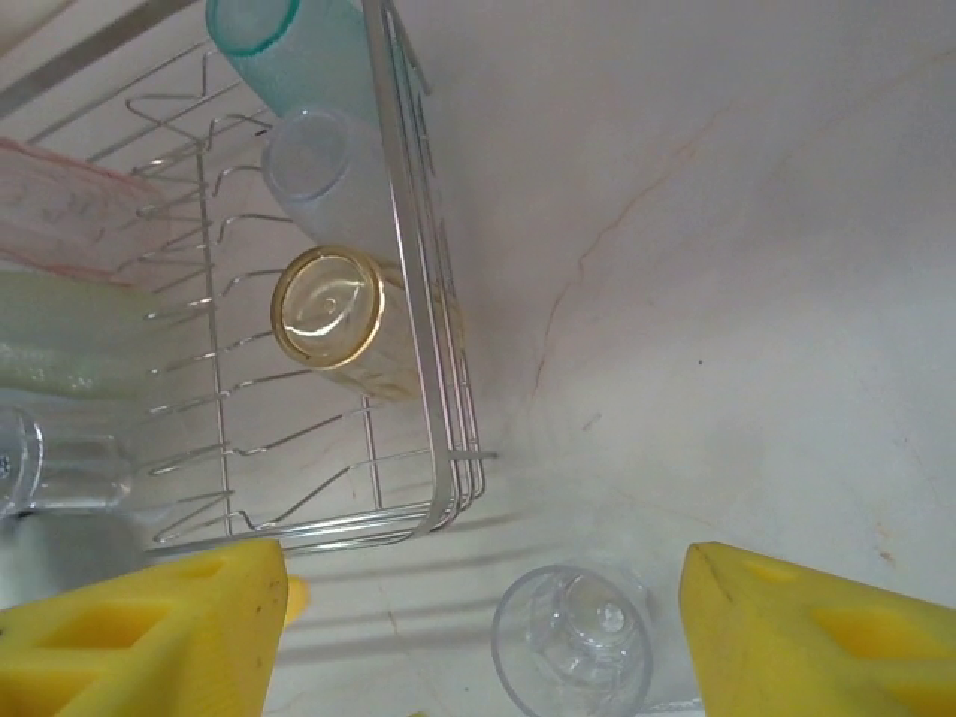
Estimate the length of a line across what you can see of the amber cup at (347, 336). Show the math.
Actual span ≈ 5.4 cm
Edges: (331, 378), (377, 263)
Span in the image = √((377 − 331)² + (378 − 263)²) = 124 px
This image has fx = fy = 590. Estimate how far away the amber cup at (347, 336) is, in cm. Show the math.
Distance = focal length × actual span ÷ span in the image = 590 × 5.4 ÷ 124 = 25.7 cm
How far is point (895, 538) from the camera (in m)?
0.250
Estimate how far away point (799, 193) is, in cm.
28.2
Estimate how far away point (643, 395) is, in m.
0.299
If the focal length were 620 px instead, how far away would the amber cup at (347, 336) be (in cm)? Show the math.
Distance = focal length × actual span ÷ span in the image = 620 × 5.4 ÷ 124 = 27.0 cm
